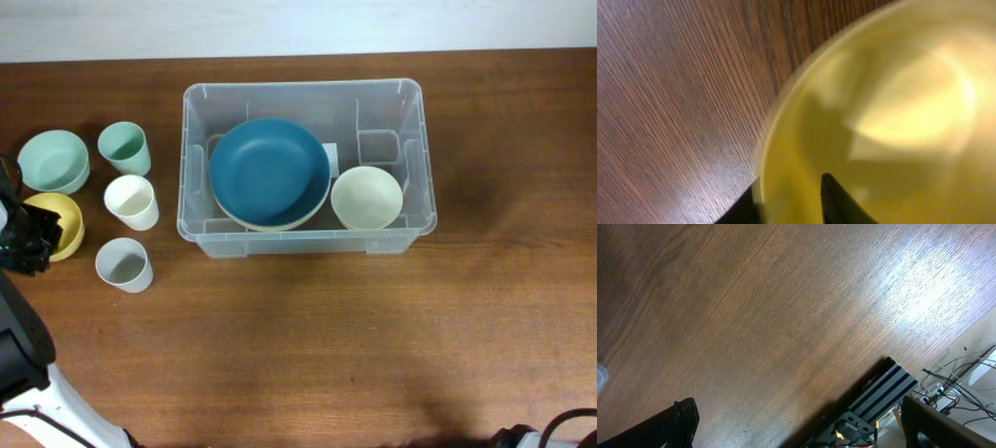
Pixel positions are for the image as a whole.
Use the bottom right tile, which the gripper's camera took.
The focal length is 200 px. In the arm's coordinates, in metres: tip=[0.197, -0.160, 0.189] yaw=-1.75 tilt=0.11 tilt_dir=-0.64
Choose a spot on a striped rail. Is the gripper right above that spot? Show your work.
Striped rail: pixel (883, 388)
Where the gripper would land: (788, 313)
Error right in the image ≈ 0.142 m
Error up in the image ≈ -0.109 m
Image right, in the arm's axes = (cos(yaw), sin(yaw)) = (cos(-1.75), sin(-1.75)) = (-0.178, -0.984)
Image up, in the arm's axes = (-sin(yaw), cos(yaw)) = (0.984, -0.178)
Move = error right · image right + error up · image up = 0.142 · (-0.178, -0.984) + (-0.109) · (0.984, -0.178) = (-0.133, -0.120) m
Target = tip + move = (0.197, -0.160) + (-0.133, -0.120) = (0.064, -0.280) m
Length of the move = √((-0.133)² + (-0.120)²) = 0.179 m
Lined up (within 0.02 m)? 0.179 ≥ 0.02, so no
